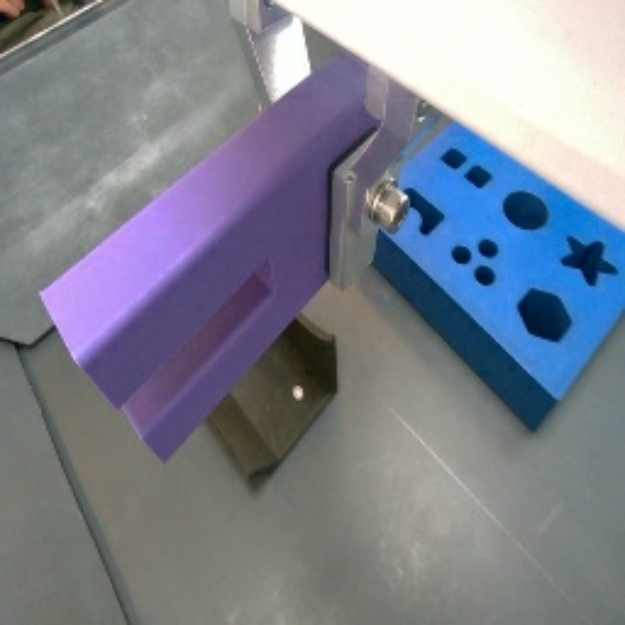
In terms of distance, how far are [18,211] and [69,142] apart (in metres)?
0.08

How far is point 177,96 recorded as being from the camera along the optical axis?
0.49m

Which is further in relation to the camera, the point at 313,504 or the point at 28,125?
the point at 28,125

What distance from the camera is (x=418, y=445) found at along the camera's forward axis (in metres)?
0.34

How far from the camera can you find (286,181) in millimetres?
107

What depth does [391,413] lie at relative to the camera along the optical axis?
0.35 meters

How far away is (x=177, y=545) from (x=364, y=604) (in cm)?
15.9

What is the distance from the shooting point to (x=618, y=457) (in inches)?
12.53

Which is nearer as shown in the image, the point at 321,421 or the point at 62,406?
the point at 321,421

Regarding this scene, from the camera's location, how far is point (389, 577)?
296 mm

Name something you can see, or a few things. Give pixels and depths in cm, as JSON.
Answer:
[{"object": "fixture", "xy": [277, 418], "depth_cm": 35.6}, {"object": "board", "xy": [509, 262], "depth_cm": 35.6}]

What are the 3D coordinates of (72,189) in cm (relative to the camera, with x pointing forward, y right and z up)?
(44.2, -27.3, 10.8)

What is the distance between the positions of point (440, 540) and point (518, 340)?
0.14 meters

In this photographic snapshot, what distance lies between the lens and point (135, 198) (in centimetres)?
46.9

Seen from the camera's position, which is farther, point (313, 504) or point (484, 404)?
point (484, 404)

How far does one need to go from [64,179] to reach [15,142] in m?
0.05

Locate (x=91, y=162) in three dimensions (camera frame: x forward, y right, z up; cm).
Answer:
(45.1, -25.5, 13.5)

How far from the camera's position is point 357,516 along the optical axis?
318 millimetres
